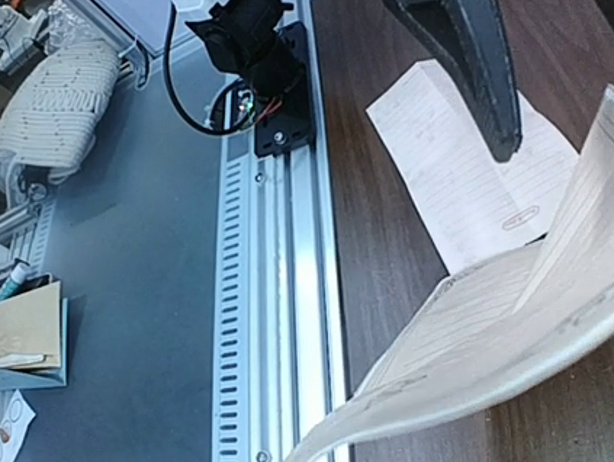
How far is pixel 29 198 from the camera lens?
2.271ft

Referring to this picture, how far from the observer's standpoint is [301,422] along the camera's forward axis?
0.371 meters

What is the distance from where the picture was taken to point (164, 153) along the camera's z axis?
60.7 centimetres

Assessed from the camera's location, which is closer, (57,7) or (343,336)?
(343,336)

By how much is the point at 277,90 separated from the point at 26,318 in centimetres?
43.1

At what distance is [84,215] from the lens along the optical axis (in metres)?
0.643

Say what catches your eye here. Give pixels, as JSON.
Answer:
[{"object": "sheet", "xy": [561, 311]}]

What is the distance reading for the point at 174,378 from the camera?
1.470 feet

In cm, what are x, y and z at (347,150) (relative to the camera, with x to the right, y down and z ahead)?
(3.9, -7.7, 47.0)

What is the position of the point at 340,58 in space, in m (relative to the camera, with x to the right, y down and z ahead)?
(0.039, -0.194, 0.534)

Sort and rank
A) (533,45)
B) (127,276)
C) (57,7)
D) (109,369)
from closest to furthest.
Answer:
(533,45)
(109,369)
(127,276)
(57,7)

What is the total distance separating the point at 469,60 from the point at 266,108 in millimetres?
441

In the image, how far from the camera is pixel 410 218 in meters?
0.408

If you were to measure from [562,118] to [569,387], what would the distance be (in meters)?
0.220

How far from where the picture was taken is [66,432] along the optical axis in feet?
1.598

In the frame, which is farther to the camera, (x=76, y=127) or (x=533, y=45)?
(x=76, y=127)

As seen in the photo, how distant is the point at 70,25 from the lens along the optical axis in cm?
82.0

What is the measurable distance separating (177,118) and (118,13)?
217 millimetres
